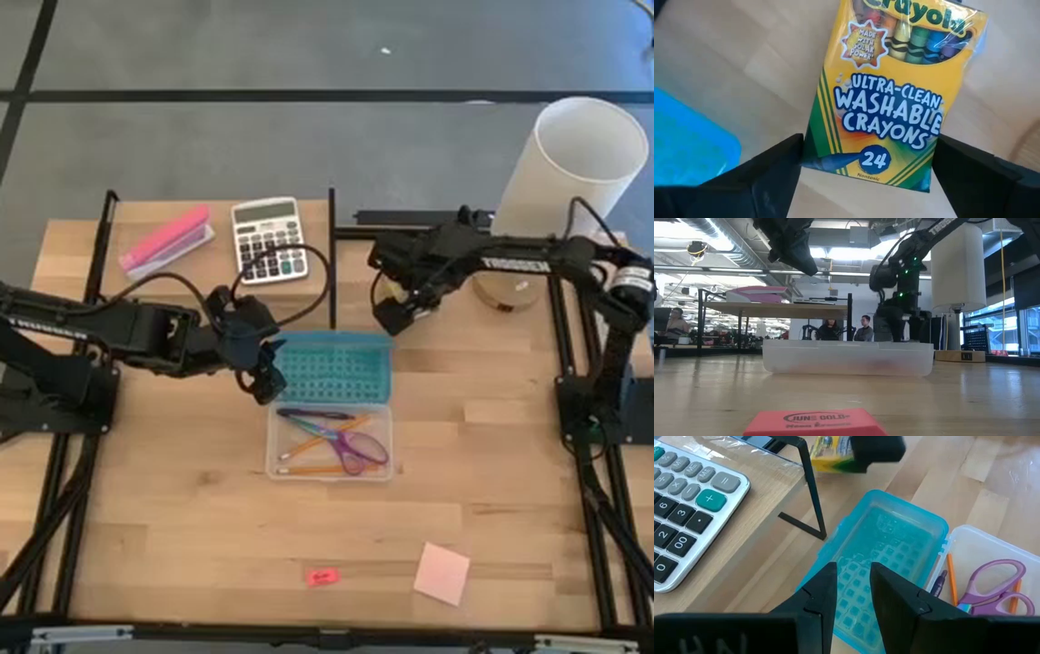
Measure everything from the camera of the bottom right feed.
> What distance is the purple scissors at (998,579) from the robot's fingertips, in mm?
279 millimeters
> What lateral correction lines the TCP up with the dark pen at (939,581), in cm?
Right 13.5 centimeters
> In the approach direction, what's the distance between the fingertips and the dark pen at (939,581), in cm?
15.4 centimeters
